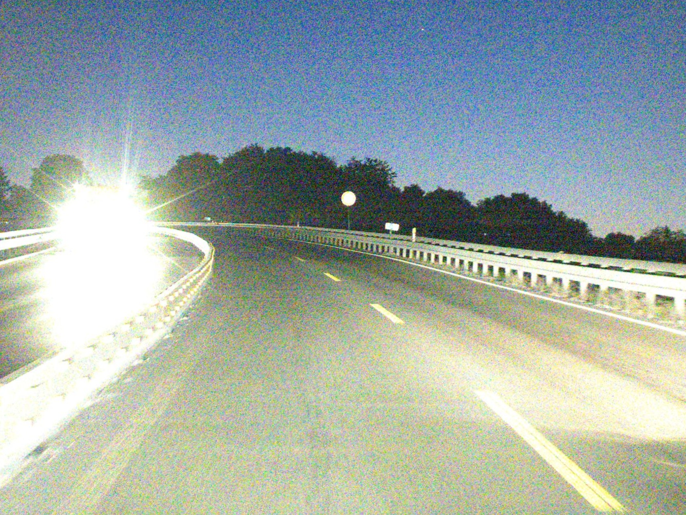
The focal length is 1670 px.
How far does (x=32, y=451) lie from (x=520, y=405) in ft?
16.7

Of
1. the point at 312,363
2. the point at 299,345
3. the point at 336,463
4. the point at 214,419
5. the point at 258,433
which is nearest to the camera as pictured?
the point at 336,463

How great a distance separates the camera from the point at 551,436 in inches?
473

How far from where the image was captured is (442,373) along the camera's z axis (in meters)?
16.7

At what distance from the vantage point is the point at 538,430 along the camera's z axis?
1227 centimetres

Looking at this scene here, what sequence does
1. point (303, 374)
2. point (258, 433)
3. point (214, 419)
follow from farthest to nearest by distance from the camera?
1. point (303, 374)
2. point (214, 419)
3. point (258, 433)

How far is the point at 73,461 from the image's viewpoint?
1051cm

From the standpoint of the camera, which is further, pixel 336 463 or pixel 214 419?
pixel 214 419

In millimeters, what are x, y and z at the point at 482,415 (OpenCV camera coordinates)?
(1115, 1252, 13329)

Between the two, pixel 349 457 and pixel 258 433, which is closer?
pixel 349 457

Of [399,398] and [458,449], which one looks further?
[399,398]

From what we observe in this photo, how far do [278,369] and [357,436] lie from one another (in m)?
5.30

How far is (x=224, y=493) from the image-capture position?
9.32 meters

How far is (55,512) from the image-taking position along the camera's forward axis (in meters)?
8.74

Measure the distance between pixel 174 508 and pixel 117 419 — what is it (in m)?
4.02

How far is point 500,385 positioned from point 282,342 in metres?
5.69

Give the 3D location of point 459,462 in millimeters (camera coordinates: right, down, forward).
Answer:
(740, 1290, 10629)

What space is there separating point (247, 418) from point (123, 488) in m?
3.34

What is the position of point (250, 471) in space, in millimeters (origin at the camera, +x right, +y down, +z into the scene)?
(-560, 1281, 10134)

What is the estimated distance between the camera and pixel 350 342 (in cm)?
2078

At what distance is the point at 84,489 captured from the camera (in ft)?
31.0

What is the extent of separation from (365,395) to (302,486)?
4849mm

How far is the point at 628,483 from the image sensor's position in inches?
387
